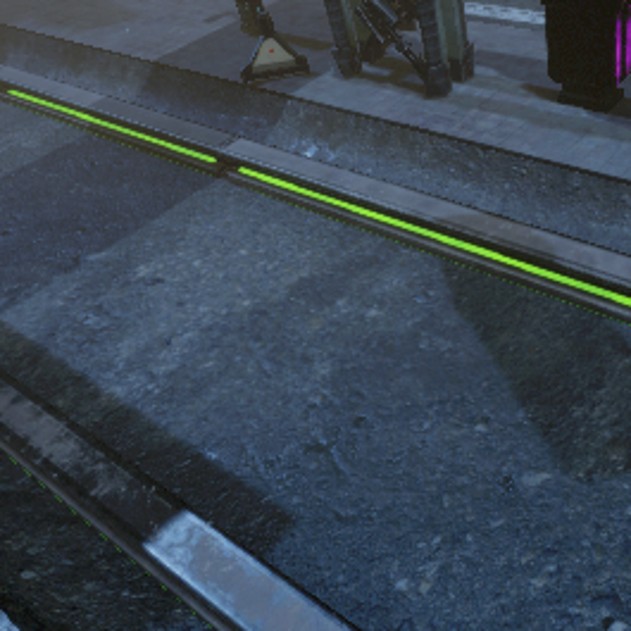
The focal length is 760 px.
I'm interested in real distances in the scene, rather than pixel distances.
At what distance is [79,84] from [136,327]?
11496mm

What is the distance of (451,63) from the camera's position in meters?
15.6

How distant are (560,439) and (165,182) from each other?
1112cm

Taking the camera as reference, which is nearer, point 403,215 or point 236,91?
point 403,215

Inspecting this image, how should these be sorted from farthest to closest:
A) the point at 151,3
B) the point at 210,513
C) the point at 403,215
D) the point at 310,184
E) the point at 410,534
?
the point at 151,3 → the point at 310,184 → the point at 403,215 → the point at 210,513 → the point at 410,534

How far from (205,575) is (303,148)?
10.3 meters

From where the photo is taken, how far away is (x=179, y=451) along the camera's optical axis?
1131 centimetres

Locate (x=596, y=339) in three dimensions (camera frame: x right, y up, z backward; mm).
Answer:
(4193, -351, -10792)

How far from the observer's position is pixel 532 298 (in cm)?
1180

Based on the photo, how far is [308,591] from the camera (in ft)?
27.2

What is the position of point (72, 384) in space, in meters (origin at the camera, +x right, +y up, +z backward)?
(-3.65, -1.03, -13.01)

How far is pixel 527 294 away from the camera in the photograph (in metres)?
11.9

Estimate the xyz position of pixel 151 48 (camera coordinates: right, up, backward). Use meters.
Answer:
(-4.17, 7.14, -21.13)

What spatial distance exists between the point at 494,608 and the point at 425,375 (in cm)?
372

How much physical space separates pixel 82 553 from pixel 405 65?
12.0 m

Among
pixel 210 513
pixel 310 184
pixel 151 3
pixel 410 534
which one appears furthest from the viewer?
pixel 151 3

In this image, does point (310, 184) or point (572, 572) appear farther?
point (310, 184)

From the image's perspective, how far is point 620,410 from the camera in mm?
9727

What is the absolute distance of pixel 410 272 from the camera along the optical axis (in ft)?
42.9

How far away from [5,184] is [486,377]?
13.1 metres

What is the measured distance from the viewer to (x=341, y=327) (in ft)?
40.8

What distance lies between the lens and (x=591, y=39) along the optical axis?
12.8m
